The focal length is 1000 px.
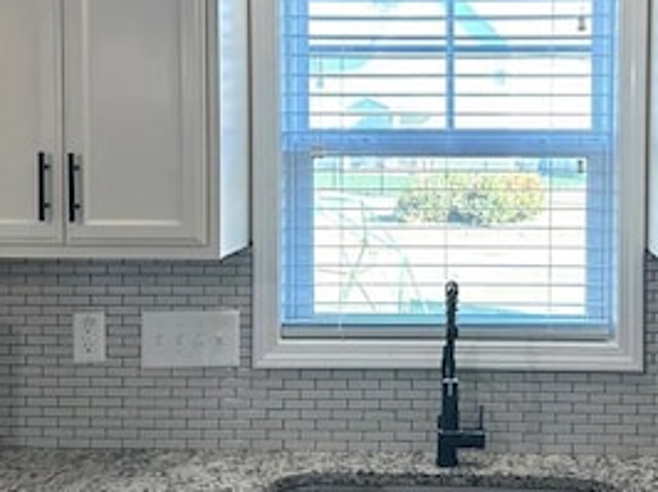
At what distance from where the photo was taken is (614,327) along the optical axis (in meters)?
2.34

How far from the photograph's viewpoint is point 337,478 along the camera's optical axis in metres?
2.31

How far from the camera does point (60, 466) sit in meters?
2.38

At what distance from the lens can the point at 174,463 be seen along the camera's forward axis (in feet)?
7.79

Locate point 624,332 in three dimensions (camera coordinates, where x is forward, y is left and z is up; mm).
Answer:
(2326, -700, -206)

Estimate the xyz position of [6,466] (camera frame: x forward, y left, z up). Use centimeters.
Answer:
(239, 71, -48)

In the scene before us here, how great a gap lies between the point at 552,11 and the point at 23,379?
5.03 ft

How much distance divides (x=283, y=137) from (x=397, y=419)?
73 cm

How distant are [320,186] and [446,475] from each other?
0.74 metres

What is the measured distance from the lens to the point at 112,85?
2.13 m

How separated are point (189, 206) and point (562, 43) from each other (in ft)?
3.09

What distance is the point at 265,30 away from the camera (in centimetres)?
236

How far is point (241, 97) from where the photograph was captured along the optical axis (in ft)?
7.55

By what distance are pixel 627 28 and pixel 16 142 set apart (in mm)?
1361

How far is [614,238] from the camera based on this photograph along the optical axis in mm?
2322

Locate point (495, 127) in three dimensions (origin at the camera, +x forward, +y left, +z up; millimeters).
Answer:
(2368, -402, 285)

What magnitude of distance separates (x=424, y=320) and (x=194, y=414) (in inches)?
23.3

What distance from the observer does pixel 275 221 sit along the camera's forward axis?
242 cm
